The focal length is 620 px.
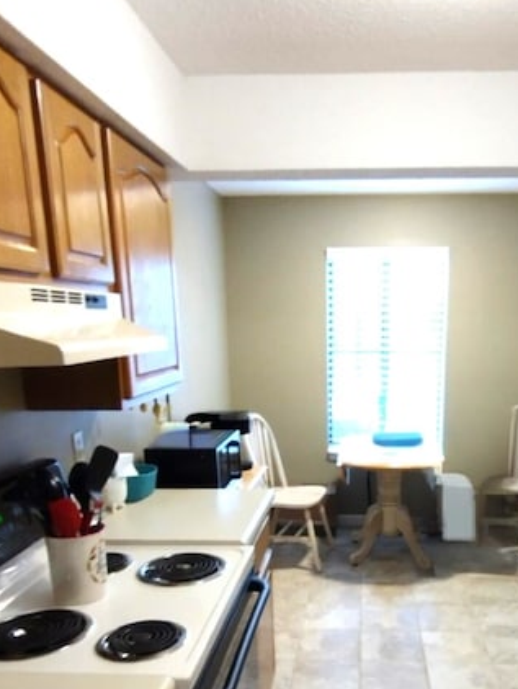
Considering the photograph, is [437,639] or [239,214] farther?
[239,214]

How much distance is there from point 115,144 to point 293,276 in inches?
108

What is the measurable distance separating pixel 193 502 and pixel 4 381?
80 cm

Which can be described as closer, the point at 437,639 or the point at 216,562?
the point at 216,562

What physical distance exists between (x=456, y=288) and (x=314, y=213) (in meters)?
1.11

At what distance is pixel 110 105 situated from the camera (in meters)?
1.77

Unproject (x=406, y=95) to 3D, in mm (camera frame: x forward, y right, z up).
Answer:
(2243, 507, 799)

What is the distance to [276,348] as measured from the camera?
4.60 meters

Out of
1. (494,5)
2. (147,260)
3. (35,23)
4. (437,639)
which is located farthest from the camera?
(437,639)

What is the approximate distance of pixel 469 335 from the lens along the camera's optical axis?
4358 mm

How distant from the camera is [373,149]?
7.37 feet

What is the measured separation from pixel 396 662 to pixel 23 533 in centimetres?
181

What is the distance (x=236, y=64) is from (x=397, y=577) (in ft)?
9.00

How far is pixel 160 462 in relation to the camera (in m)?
2.50

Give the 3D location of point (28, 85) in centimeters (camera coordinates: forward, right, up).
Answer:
(148, -46, 50)

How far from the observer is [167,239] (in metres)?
2.38

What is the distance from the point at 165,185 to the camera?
93.5 inches

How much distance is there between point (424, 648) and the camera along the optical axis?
8.63 ft

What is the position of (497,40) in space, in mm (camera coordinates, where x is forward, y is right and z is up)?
(1987, 719, 871)

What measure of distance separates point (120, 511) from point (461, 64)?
1.86 m

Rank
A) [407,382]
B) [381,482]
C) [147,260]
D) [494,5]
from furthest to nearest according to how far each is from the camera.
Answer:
1. [407,382]
2. [381,482]
3. [147,260]
4. [494,5]

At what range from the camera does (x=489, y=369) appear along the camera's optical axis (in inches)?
171

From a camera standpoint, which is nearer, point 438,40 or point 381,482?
point 438,40
